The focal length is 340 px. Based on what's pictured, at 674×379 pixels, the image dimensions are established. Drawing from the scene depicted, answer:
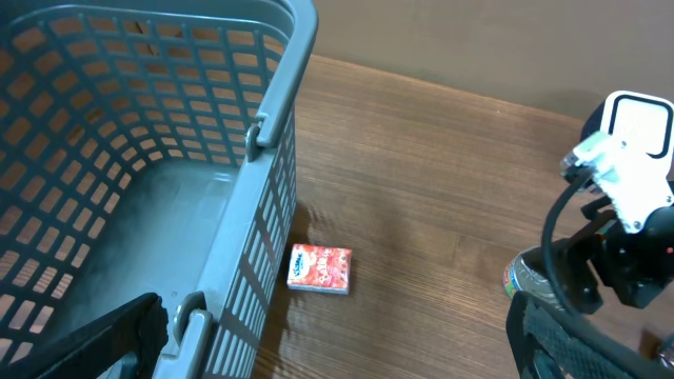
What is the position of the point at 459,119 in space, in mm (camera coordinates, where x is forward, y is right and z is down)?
(571, 205, -119)

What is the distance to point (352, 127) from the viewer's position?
0.565 metres

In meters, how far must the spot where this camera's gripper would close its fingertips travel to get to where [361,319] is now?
0.333

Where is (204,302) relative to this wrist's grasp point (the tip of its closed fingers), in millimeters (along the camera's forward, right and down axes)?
(55, -58, 16)

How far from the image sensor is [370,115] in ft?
1.899

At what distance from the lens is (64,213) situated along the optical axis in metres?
0.388

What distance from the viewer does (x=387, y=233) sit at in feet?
1.522

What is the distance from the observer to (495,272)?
1.419 feet

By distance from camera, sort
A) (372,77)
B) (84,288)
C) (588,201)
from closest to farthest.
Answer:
(84,288)
(588,201)
(372,77)

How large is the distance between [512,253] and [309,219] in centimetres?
27.4

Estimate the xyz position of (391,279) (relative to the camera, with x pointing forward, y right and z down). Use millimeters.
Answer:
(429, 67, 112)

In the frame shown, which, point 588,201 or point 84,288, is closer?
point 84,288

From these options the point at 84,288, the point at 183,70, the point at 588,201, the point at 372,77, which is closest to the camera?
the point at 183,70

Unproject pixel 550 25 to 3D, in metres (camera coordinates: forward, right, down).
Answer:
(0.490, 0.309, -0.239)

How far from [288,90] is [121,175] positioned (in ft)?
1.136

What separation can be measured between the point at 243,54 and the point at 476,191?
0.362 meters

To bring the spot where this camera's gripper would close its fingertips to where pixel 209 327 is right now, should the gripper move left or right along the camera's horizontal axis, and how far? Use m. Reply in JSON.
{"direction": "left", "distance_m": 0.052}

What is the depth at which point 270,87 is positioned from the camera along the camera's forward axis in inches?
8.22

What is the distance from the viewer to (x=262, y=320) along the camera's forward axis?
0.353 metres

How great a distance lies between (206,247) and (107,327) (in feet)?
1.237

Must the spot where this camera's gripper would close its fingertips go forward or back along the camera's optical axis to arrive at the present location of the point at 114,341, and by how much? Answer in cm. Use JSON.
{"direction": "back", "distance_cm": 2.1}

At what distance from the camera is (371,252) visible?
0.450 metres

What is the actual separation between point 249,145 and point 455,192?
38.0 cm

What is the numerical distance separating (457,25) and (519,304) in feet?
1.809

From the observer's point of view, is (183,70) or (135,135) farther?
(135,135)

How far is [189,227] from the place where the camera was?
442 mm

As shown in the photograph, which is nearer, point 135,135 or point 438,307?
point 438,307
